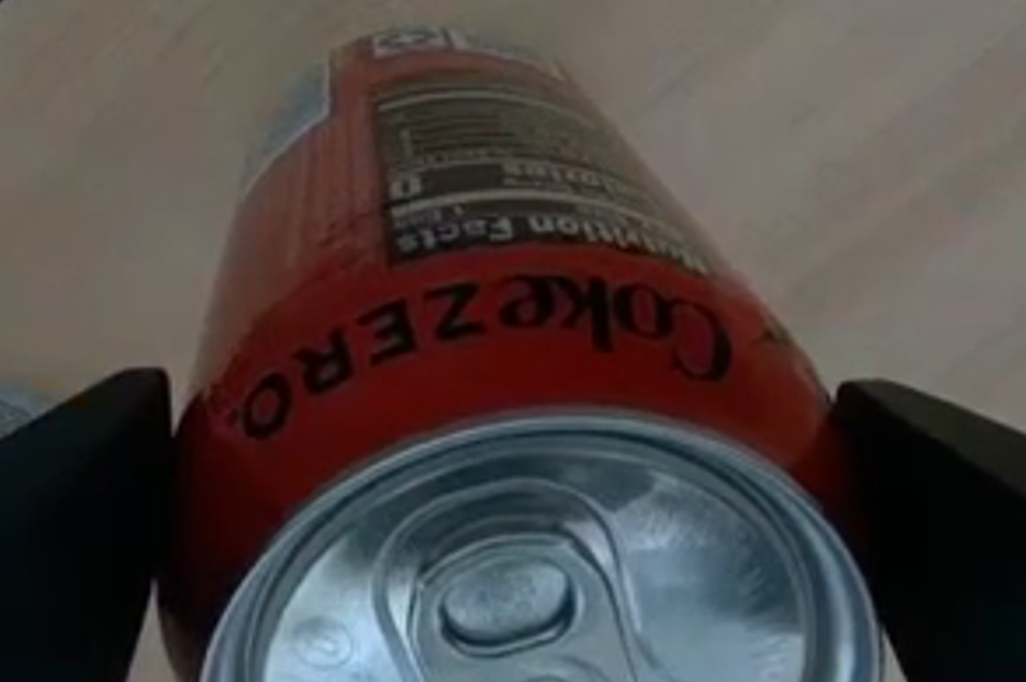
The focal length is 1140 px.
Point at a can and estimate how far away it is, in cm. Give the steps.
Position in the image: (520, 631)
Opposite edges: (179, 443), (833, 439)
Size in pixels = √((833 − 179)² + (443 − 439)²) = 654 px
Physical size ≈ 5.5 cm
Distance from the camera = focal length × physical size ÷ size in pixels = 1140 × 5.5 ÷ 654 = 9.6 cm
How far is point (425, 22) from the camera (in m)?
0.186
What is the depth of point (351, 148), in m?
0.126
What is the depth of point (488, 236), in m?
0.098
